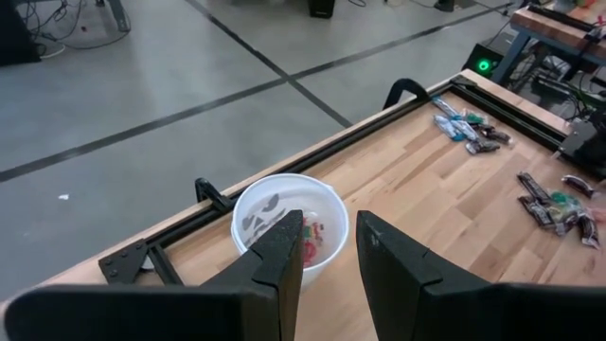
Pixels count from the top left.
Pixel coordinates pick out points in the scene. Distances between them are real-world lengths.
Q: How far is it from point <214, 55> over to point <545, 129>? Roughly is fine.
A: Somewhere around 241 centimetres.
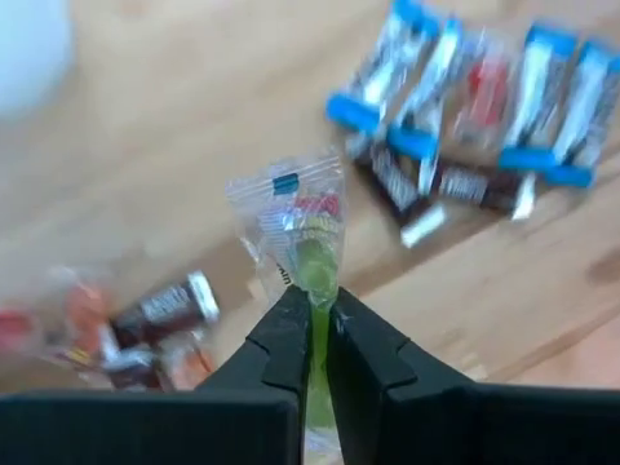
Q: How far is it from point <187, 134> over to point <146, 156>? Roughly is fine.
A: Somewhere around 3 centimetres.
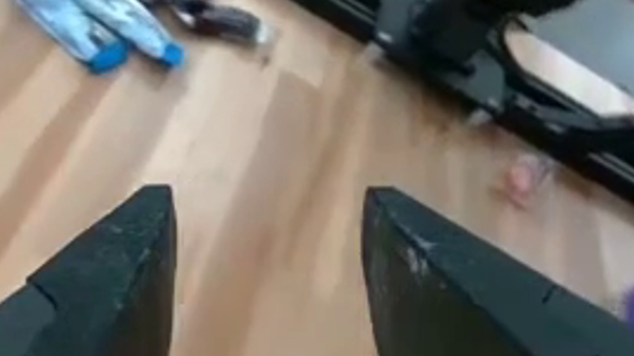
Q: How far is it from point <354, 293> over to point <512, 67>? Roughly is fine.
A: Somewhere around 31 centimetres.
